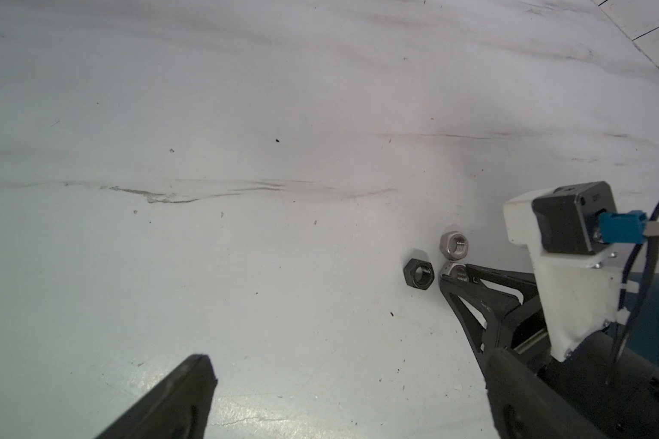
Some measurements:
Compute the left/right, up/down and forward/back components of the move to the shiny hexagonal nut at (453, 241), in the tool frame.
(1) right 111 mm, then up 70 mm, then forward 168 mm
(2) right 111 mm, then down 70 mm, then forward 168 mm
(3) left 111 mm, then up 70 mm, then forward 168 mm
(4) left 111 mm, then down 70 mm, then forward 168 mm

2

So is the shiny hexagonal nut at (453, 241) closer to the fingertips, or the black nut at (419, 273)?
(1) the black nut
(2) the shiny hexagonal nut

1

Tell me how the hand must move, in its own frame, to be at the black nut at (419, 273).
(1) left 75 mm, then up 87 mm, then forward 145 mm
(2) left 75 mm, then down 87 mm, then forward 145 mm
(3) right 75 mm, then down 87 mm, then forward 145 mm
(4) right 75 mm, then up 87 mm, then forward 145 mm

3

